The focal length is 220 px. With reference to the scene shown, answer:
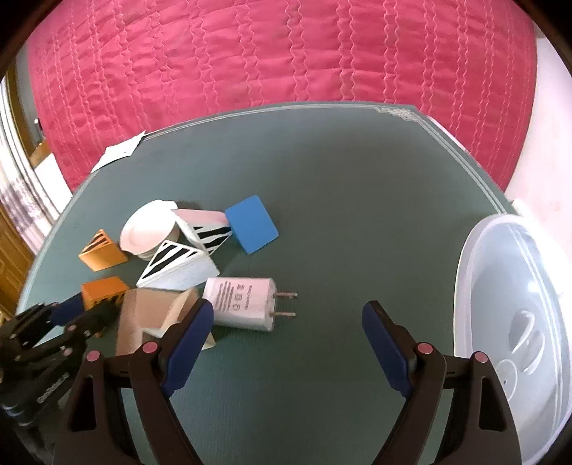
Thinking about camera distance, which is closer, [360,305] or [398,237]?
[360,305]

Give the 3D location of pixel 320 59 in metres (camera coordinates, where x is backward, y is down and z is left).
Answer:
(-0.328, -0.373, -0.070)

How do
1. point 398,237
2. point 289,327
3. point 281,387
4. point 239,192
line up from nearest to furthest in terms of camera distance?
1. point 281,387
2. point 289,327
3. point 398,237
4. point 239,192

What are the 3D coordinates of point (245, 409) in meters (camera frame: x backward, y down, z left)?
(-0.099, 0.097, 0.024)

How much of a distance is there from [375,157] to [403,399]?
0.250 metres

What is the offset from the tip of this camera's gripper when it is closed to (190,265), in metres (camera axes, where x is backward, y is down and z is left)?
(-0.008, -0.021, 0.066)

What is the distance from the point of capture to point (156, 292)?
0.133 meters

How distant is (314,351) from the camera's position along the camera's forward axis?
12.0 centimetres

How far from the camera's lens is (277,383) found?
0.109 meters

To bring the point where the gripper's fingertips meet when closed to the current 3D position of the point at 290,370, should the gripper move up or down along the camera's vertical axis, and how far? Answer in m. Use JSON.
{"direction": "down", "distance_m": 0.038}

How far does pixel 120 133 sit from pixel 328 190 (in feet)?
1.958

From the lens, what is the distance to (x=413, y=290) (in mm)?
135

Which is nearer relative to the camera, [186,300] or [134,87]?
[186,300]

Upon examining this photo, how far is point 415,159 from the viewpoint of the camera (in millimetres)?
236

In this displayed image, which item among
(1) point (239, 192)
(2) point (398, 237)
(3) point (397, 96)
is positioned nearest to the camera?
(2) point (398, 237)

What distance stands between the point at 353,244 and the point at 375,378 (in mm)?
100

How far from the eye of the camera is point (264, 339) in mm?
127

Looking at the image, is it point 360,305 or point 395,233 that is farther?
point 395,233

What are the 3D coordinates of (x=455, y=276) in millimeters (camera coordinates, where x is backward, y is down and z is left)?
(-136, 27, -135)

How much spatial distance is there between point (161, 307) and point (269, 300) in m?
0.075

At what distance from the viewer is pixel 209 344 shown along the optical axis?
0.122m

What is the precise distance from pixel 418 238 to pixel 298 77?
40.5 centimetres

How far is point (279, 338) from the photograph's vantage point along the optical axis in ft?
0.416

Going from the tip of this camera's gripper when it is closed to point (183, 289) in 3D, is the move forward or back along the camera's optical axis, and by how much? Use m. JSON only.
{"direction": "forward", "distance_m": 0.022}

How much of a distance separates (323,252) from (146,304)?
0.136 m

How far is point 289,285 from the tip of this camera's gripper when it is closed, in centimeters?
2.2

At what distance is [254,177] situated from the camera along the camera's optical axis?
234 mm
